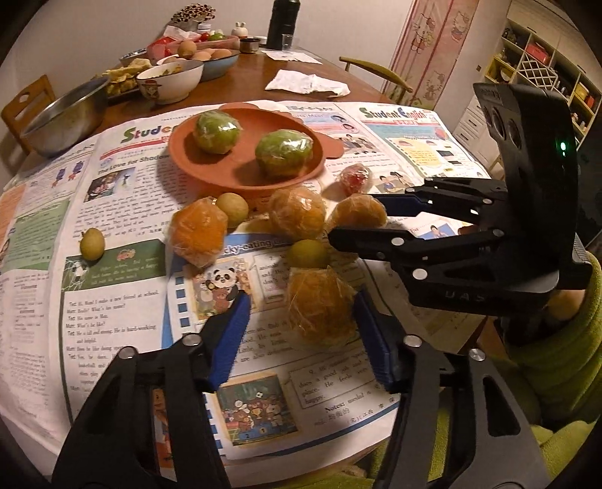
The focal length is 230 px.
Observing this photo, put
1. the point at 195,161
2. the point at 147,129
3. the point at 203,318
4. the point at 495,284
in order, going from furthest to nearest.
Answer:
1. the point at 147,129
2. the point at 195,161
3. the point at 203,318
4. the point at 495,284

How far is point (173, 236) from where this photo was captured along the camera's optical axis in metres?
0.12

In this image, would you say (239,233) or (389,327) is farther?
(239,233)

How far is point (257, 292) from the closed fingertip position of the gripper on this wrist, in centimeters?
2.9

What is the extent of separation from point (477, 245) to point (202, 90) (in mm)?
445

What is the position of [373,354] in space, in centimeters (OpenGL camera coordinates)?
(2.9, -4.5, -8.1)

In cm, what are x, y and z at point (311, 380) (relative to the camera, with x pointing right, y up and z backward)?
(0.6, -7.9, -11.4)

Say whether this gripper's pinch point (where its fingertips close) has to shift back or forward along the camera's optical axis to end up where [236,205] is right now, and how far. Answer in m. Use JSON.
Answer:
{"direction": "forward", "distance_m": 0.021}

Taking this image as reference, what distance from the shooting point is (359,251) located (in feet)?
0.45

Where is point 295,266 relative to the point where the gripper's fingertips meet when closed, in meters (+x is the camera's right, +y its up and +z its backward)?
(-0.003, 0.019, -0.009)

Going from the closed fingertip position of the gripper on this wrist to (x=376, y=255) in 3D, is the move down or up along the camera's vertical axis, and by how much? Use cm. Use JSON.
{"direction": "up", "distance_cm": 2.6}

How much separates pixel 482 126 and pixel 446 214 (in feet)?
10.27

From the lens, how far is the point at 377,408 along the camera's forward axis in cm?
10.5

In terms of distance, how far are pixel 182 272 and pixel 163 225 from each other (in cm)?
4.6

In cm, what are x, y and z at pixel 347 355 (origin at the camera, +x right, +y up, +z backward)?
(2.8, -6.9, -12.6)

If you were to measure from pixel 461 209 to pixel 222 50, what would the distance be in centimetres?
54.9

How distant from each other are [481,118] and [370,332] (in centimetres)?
327.0

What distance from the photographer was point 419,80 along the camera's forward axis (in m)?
1.46

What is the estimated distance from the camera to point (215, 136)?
182 mm

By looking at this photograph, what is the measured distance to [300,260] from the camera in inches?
5.42

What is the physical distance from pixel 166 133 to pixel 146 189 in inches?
3.74

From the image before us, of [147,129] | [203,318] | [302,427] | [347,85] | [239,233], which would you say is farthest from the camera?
[347,85]

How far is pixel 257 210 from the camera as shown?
0.587ft

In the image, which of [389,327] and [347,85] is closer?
[389,327]

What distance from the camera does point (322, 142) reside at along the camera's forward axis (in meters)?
0.21

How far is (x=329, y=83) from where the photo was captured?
42.7 centimetres
